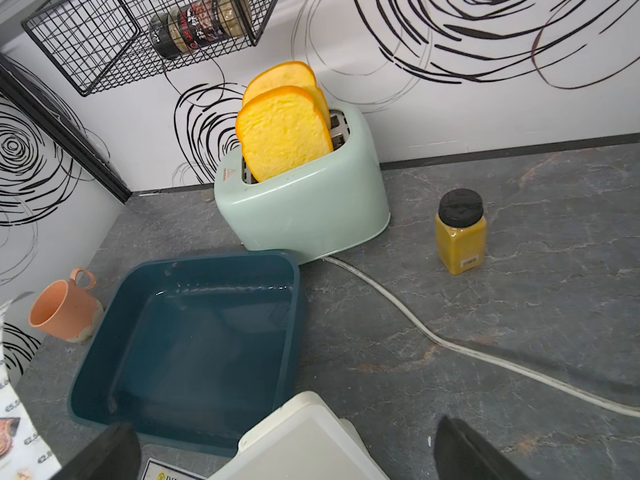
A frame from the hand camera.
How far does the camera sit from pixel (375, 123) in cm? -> About 57.0 centimetres
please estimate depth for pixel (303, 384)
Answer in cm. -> About 42.3 centimetres
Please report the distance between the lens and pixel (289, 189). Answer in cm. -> About 40.5 centimetres
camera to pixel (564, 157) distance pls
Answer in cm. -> About 49.2 centimetres
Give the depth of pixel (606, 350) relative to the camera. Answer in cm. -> About 35.4 centimetres
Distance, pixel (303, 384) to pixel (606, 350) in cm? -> About 32.3 centimetres
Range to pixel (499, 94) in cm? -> About 49.6 centimetres
